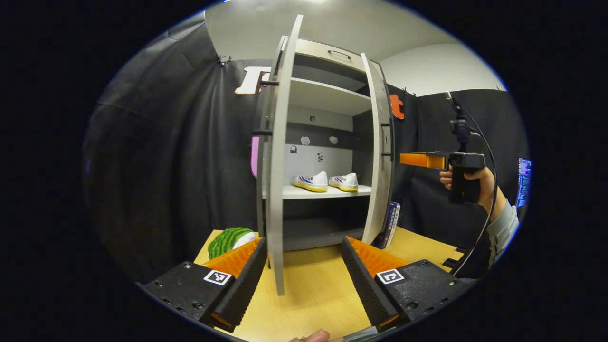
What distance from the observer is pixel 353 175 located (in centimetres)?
50.0

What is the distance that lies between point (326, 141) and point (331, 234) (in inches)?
18.82

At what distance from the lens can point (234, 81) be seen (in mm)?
794

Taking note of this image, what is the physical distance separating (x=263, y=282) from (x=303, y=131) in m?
0.707

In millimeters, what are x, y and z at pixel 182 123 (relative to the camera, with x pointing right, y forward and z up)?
(-575, 510, 264)

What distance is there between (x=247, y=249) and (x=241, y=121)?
89.4 cm

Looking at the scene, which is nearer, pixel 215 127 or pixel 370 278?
pixel 370 278

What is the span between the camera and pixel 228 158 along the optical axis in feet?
2.705

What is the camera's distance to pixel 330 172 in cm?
74.6

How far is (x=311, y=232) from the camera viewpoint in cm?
52.0

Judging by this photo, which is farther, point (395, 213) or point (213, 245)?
point (395, 213)

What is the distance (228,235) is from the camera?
1.475 feet

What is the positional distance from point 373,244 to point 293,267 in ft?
1.250

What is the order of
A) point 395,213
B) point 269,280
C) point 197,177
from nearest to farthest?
point 269,280 → point 395,213 → point 197,177

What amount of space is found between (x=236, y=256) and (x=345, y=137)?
75.1 cm

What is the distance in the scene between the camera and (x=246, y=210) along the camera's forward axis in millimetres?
863

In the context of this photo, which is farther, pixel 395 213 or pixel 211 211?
pixel 211 211

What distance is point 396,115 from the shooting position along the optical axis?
1023mm

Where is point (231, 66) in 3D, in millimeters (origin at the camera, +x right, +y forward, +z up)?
(-550, 778, 912)

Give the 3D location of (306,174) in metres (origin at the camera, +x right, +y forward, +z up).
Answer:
(0.015, 0.715, -0.012)

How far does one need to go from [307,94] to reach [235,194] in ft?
2.408

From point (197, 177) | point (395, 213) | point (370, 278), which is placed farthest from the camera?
point (197, 177)

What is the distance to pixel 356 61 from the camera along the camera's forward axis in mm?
472
